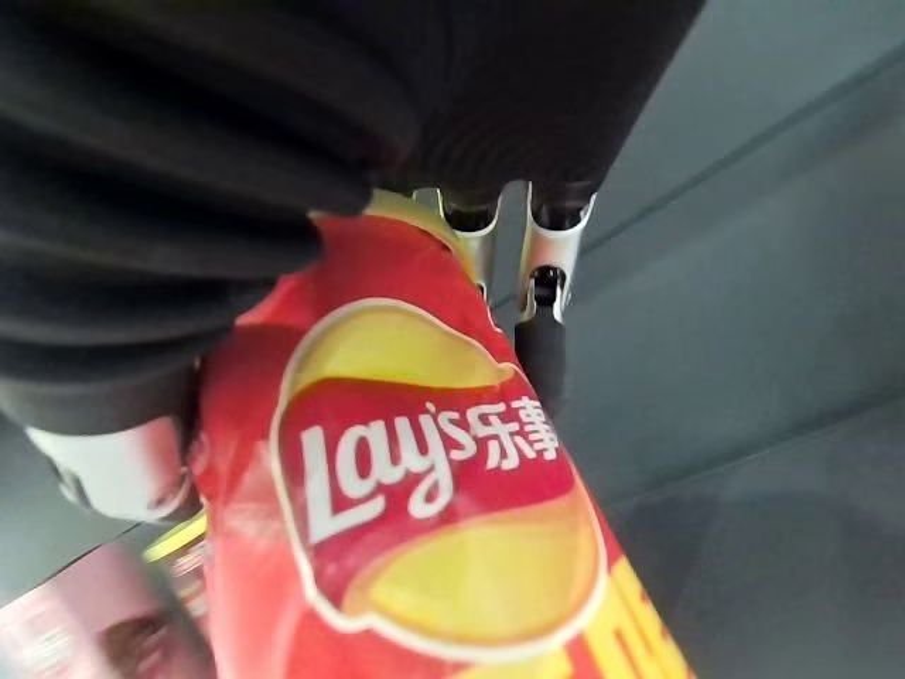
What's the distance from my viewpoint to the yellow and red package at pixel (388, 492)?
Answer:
~65mm.
